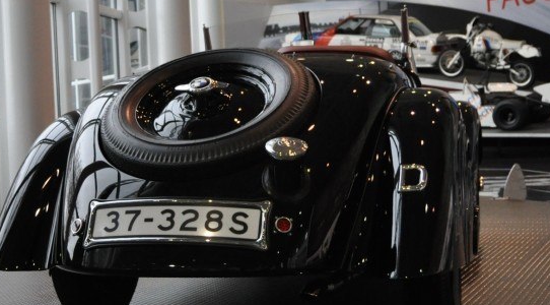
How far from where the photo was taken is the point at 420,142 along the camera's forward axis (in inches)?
77.9

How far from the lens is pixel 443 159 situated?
77.7 inches

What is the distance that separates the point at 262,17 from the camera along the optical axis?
1375 cm

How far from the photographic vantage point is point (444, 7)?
12.5 meters

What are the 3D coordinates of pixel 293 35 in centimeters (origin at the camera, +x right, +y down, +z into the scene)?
(33, -205, 1304)

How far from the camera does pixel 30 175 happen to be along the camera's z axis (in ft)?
7.23

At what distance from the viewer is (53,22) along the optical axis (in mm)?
6830

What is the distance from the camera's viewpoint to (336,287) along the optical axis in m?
1.83

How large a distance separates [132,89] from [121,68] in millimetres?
6275

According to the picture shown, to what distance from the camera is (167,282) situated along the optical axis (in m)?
2.99

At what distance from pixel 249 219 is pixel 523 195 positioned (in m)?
4.40

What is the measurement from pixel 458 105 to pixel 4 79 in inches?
150

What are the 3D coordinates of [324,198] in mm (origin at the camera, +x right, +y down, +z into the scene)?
(121, 113, 1844)

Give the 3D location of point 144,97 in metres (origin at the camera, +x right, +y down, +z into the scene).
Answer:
(-0.38, -0.16, 2.18)

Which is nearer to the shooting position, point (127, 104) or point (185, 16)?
point (127, 104)

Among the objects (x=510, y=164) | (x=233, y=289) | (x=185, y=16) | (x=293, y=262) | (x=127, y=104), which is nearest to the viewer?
(x=293, y=262)

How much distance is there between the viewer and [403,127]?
202 centimetres

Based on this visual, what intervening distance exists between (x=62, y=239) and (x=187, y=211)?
0.42 m

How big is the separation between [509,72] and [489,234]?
8198 mm

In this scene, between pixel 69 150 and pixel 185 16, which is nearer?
pixel 69 150

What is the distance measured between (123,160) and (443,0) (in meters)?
11.3

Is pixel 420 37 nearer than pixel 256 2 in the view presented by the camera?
Yes

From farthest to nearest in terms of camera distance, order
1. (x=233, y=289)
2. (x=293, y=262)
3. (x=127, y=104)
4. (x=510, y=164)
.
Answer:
(x=510, y=164) > (x=233, y=289) > (x=127, y=104) > (x=293, y=262)
